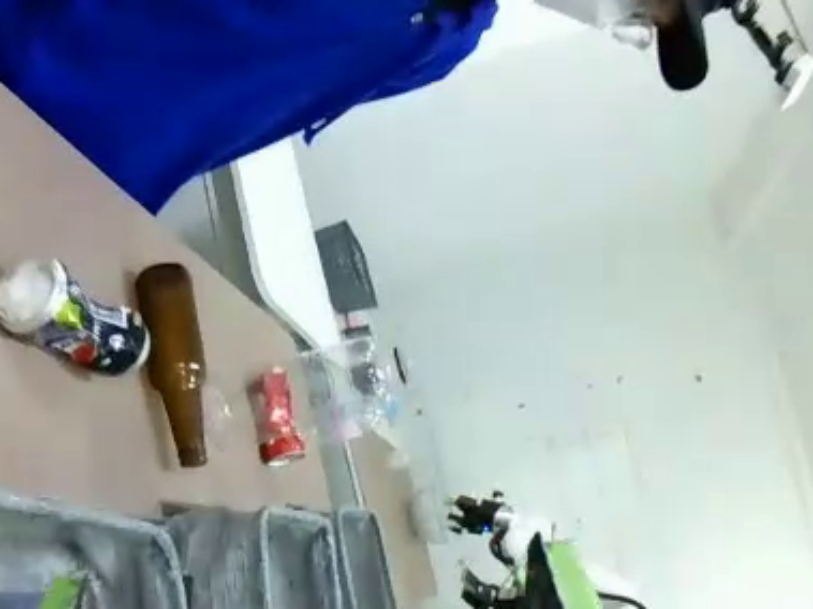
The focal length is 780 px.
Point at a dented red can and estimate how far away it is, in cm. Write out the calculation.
Pixel: (277, 417)
Edges: (264, 375), (285, 462)
Apparent size = sqrt((285 - 264)^2 + (462 - 375)^2) = 89 px
True size ≈ 11.8 cm
Distance from the camera = focal length * true size / apparent size = 780 * 11.8 / 89 = 103.4 cm
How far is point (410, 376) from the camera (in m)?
3.790
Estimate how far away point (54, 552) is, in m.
0.460
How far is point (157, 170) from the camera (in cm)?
81.1
